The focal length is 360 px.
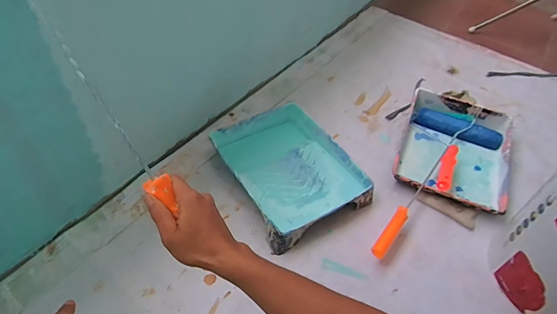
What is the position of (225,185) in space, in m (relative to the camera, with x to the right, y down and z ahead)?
(-0.127, 0.068, 0.852)

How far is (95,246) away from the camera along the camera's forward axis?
748 mm

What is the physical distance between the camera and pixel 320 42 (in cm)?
125.1

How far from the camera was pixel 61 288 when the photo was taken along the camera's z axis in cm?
67.7

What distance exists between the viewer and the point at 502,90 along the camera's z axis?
114.9cm

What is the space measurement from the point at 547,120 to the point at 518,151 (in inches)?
8.96

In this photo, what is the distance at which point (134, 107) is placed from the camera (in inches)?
29.78

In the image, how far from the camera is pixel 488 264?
770 millimetres

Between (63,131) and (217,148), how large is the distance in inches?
12.96

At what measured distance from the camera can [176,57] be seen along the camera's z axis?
2.634ft

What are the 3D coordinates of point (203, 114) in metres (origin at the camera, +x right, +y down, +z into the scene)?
(-0.199, -0.112, 0.946)

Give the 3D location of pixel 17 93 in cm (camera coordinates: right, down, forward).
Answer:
(-40.4, -9.8, 55.3)

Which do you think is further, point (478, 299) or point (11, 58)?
point (478, 299)

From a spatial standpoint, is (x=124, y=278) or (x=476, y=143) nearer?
(x=124, y=278)

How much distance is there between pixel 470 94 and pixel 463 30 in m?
0.506

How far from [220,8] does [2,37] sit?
462mm

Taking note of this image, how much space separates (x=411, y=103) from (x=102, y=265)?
0.873 meters

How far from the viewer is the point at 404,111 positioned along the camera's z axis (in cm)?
104.1

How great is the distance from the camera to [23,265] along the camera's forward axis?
701mm

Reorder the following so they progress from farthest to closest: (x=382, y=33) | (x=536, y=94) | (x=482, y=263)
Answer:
(x=382, y=33) > (x=536, y=94) > (x=482, y=263)

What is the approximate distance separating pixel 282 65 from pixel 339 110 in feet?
0.738

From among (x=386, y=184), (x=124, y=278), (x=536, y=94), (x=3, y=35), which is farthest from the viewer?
(x=536, y=94)

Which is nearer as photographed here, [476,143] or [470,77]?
[476,143]
